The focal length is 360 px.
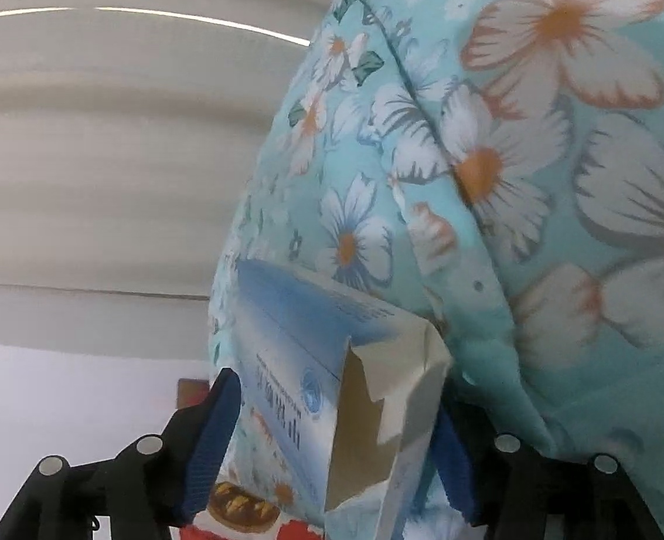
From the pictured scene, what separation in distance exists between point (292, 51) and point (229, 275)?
685 mm

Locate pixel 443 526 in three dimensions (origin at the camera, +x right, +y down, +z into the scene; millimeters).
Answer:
(36, 81, 89)

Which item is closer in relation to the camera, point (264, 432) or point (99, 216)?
point (264, 432)

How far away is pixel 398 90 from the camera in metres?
0.138

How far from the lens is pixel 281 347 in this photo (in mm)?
141

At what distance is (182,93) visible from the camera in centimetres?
82.3

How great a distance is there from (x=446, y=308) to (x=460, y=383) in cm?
2.3

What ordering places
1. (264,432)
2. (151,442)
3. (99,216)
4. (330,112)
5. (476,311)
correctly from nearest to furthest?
(151,442) < (476,311) < (330,112) < (264,432) < (99,216)

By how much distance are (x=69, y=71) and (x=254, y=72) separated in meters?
0.492

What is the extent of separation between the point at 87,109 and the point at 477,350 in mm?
1064

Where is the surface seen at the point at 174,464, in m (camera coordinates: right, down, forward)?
(-0.036, 0.044, 0.068)

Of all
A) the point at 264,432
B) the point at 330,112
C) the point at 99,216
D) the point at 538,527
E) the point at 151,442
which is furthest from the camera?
the point at 99,216

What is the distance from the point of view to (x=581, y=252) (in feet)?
0.242

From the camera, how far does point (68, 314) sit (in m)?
1.083

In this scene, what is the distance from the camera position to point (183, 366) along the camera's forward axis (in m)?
1.239

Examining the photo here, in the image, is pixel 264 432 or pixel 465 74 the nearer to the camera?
pixel 465 74

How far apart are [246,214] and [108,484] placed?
0.315 meters

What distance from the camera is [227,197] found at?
1.120 m

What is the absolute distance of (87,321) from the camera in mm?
1109

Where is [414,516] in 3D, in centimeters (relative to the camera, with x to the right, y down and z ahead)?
(2.9, 8.5, 10.1)

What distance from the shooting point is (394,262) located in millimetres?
130

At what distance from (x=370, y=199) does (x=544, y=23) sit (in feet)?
0.321

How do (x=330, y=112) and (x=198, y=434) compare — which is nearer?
(x=198, y=434)
